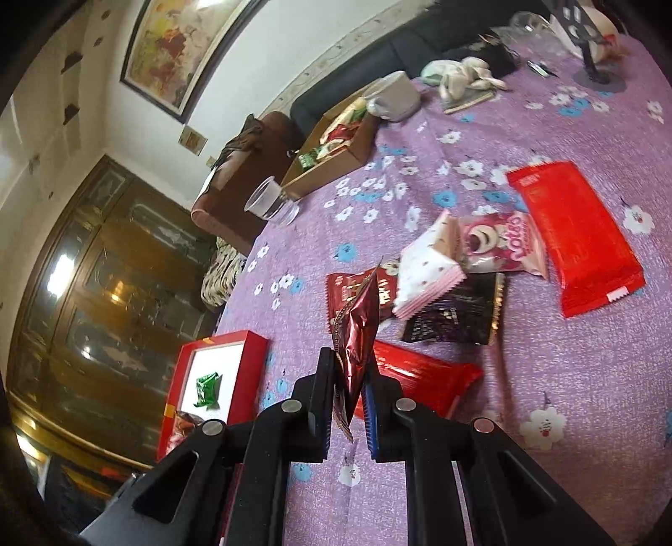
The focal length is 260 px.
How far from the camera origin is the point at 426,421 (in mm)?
68

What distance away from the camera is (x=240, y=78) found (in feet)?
4.227

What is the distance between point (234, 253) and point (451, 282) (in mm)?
2282

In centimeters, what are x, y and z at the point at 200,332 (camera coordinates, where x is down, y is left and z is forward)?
(52.8, 176.9, 284.2)

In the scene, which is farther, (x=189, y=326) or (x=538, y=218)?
(x=189, y=326)

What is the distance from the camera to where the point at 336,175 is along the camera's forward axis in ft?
1.259

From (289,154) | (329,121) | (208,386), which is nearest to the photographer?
(208,386)

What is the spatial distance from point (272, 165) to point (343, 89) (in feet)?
2.056

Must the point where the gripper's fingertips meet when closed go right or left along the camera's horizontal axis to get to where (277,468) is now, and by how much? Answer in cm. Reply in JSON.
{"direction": "left", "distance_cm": 1.7}

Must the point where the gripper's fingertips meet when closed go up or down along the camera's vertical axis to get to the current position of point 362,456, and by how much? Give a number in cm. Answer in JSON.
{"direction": "down", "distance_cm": 7.6}

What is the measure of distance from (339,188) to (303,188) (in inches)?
3.83

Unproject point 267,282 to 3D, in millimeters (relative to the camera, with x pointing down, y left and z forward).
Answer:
(-11, 111, 371)

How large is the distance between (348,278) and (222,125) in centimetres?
230.2

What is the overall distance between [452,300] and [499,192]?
4.04 inches

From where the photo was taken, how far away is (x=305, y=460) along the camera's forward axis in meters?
0.066

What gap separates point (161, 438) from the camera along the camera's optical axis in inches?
12.99

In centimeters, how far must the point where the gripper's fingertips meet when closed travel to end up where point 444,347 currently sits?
6.5

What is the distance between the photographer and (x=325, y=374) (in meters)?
0.095

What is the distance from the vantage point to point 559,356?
3.77 inches

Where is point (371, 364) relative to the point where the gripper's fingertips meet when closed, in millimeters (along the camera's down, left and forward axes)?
(-6, -10, -27)

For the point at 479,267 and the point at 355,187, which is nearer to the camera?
the point at 479,267

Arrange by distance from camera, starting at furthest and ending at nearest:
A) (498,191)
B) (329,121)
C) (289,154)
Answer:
(289,154) → (329,121) → (498,191)

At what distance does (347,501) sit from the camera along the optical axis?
0.132 meters

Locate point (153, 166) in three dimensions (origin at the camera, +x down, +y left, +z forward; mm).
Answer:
(-1513, 2346, 2286)

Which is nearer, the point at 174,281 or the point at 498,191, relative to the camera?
the point at 498,191

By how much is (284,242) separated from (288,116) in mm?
1700

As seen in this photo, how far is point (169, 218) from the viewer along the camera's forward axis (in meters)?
2.689
